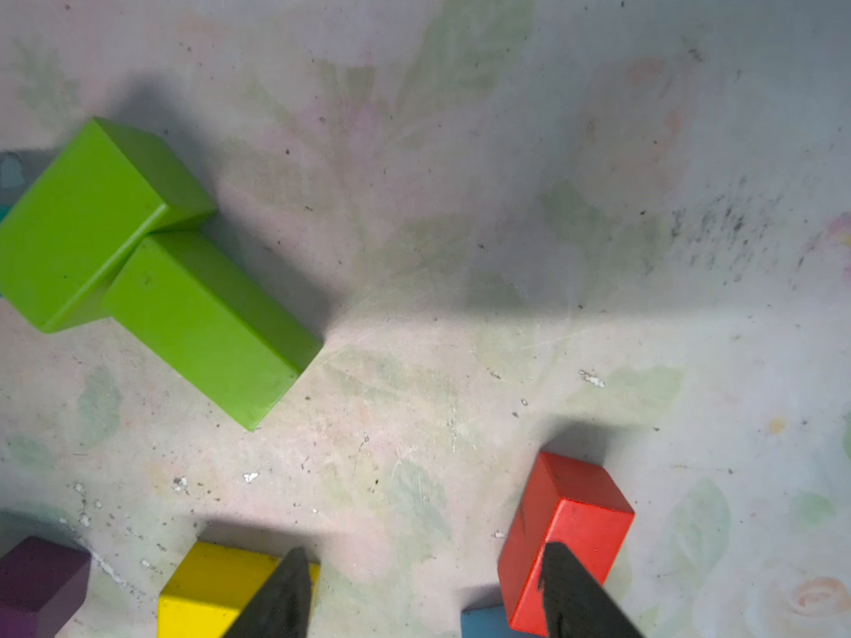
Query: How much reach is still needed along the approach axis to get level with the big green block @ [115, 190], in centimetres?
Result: 5.7 cm
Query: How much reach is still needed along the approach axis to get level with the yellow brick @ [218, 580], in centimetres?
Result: 4.2 cm
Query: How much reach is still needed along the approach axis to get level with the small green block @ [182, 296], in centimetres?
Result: 5.3 cm
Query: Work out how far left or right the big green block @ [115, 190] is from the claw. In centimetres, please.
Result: 8.8 cm left
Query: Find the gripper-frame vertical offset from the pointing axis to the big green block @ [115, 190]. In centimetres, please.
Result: 7.0 cm up
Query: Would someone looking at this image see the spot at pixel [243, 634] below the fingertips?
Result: yes
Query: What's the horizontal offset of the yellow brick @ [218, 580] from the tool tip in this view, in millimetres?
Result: 84 mm left
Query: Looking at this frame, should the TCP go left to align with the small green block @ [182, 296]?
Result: yes
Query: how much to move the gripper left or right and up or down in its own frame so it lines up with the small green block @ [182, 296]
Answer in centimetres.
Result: 7.4 cm left / 4.1 cm up
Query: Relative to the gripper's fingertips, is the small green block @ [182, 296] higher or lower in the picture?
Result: higher
